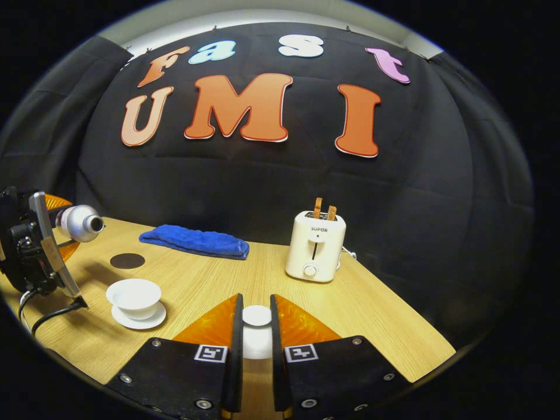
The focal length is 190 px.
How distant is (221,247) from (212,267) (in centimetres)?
9.3

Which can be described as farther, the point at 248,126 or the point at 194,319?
the point at 248,126

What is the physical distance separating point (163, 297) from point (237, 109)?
0.646m

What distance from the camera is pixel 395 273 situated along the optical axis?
0.627 metres

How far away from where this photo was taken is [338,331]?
237 mm

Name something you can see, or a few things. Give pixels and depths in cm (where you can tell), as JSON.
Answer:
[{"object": "folded blue cloth", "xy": [194, 242], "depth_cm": 51.5}, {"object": "white teacup lid", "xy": [257, 334]}, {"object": "cream toaster", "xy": [315, 251], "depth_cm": 40.9}]

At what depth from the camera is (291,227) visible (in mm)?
649

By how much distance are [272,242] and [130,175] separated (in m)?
0.676

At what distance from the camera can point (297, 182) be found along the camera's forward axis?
599 millimetres

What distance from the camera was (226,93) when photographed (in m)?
0.529

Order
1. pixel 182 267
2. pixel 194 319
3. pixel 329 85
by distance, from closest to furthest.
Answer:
1. pixel 194 319
2. pixel 182 267
3. pixel 329 85

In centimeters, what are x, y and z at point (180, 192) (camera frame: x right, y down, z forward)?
(-36.2, -7.4, 61.3)

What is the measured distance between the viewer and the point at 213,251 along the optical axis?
1.659 feet

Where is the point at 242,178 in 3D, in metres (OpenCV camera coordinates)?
(-0.121, -0.118, 0.604)

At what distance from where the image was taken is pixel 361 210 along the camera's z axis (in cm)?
60.2

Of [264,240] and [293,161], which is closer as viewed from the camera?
[293,161]

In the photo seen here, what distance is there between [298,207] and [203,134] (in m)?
0.442

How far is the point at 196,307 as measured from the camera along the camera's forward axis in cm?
26.7
